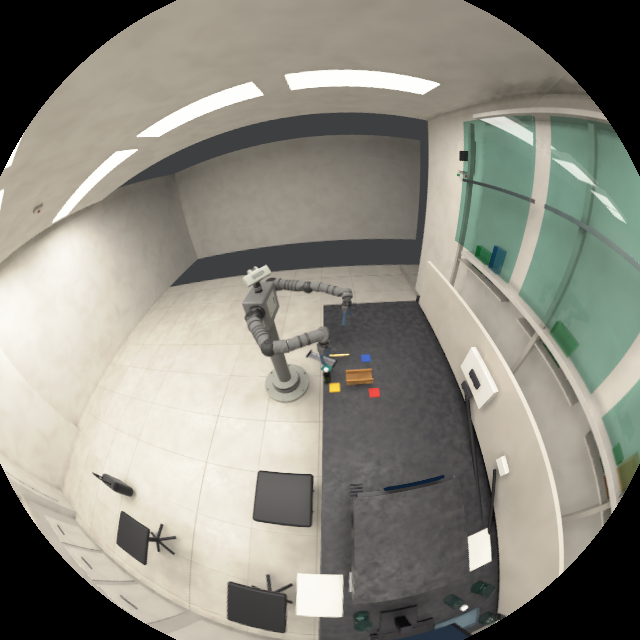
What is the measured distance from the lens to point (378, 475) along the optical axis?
890mm

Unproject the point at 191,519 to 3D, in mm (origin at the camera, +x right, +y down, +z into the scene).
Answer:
(-1273, 1977, 1129)

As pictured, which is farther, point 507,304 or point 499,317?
point 499,317

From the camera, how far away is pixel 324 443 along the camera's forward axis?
107.4 cm

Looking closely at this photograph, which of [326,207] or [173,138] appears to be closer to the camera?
[173,138]

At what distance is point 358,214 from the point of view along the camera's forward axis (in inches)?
219.77

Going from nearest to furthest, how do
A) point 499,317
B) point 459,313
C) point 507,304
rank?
1. point 459,313
2. point 507,304
3. point 499,317

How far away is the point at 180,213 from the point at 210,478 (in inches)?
279.62

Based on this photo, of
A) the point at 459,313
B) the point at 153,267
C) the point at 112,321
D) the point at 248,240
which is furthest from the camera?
the point at 248,240

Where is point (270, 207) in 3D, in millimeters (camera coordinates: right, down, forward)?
(-1447, -3288, 5462)

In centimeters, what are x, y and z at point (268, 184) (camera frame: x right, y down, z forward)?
(-145.5, -382.9, 500.4)

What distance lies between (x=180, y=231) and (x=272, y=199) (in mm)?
3161

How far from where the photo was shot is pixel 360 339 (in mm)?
1690

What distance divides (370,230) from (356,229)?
17.06 inches

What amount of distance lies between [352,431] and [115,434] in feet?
11.160

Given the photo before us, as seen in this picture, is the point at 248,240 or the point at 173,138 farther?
the point at 248,240

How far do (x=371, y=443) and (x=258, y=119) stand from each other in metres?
3.619

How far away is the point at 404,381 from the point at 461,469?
0.726 m

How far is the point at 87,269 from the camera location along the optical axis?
2.229 m

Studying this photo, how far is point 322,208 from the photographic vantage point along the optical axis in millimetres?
5500

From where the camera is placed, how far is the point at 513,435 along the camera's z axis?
585 millimetres

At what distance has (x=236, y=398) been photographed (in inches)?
90.91

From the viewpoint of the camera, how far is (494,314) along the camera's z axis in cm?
145.5
